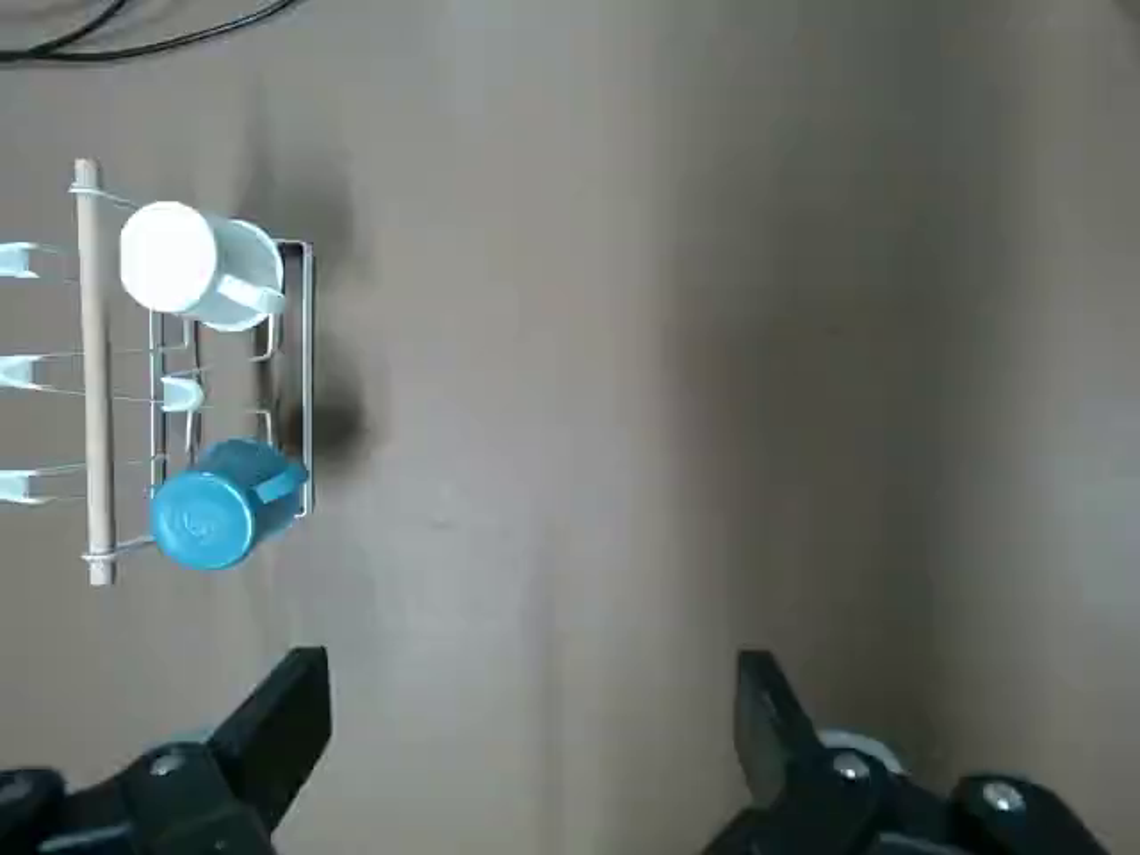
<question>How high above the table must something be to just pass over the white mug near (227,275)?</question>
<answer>about 16.4 cm</answer>
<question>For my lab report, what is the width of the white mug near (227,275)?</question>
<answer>about 6.2 cm</answer>
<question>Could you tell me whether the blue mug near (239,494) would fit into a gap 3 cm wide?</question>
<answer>no</answer>
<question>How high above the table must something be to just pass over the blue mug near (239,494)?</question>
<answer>about 16.6 cm</answer>
